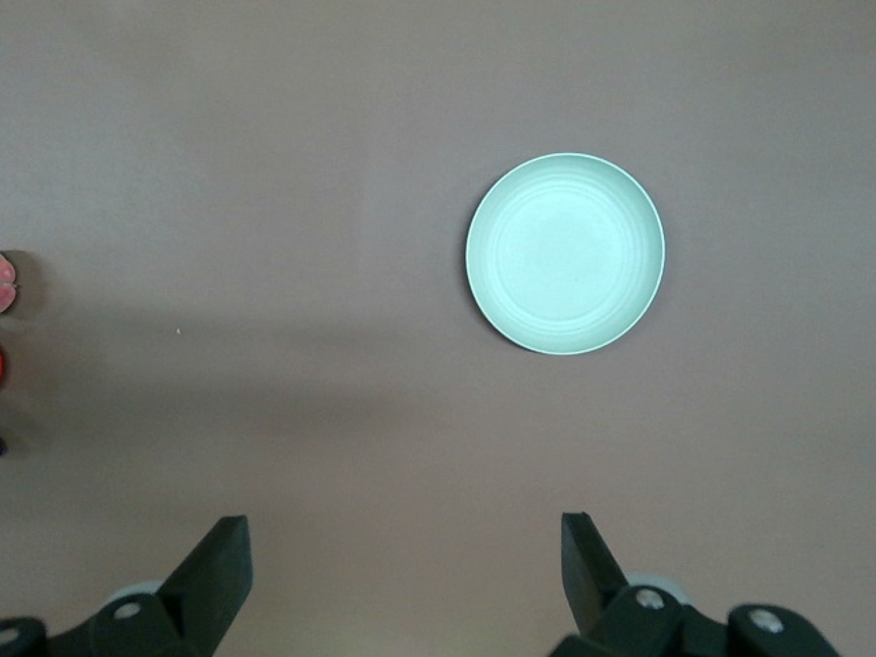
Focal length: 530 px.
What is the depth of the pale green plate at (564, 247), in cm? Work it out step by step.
Real span ≈ 22.2 cm
Edge pixels: (565, 153), (565, 353)
Apparent span = 353 - 153 = 200 px
Depth = focal length × real span / apparent span = 530 × 22.2 / 200 = 58.8 cm
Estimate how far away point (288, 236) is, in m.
0.604
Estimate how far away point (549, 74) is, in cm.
58.2
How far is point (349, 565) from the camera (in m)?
0.657
